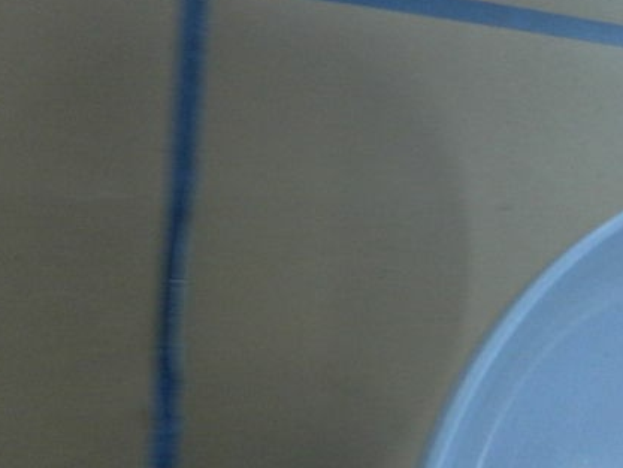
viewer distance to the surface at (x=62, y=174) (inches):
8.6
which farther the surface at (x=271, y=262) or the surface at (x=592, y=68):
surface at (x=592, y=68)
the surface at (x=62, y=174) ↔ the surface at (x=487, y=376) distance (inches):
5.5
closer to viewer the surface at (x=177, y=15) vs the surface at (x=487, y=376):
surface at (x=487, y=376)
